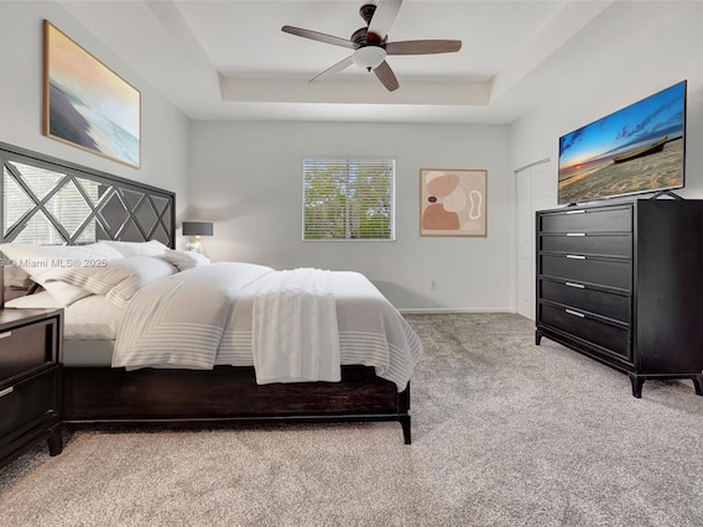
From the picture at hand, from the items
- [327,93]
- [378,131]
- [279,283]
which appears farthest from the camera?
[378,131]

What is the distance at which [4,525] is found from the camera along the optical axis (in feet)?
3.94

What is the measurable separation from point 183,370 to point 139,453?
406mm

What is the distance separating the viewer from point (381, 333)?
1757 millimetres

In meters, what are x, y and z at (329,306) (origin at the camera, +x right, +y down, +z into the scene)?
(-0.11, 0.22, 1.77)

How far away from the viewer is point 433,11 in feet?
9.19

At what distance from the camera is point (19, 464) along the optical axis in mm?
1527

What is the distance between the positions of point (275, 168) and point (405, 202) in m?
1.79

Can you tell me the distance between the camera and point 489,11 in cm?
281

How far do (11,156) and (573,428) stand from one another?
10.9 ft

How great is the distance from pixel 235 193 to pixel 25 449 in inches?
142

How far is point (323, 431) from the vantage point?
1833 millimetres

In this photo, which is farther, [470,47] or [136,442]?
[470,47]

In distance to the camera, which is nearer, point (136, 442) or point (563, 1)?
point (136, 442)

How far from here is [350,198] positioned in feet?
15.7

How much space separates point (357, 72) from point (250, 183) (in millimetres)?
1907

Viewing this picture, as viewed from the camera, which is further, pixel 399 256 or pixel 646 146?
pixel 399 256

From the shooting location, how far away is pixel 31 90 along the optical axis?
207 cm

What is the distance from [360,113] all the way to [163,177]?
2405 millimetres

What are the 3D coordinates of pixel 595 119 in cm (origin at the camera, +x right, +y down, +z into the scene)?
(230, -136, 336)

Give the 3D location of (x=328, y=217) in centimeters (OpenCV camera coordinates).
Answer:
(-31, -63, 476)

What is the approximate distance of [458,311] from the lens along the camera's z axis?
16.0ft

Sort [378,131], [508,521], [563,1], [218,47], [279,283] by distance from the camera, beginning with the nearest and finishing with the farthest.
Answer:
[508,521] → [279,283] → [563,1] → [218,47] → [378,131]
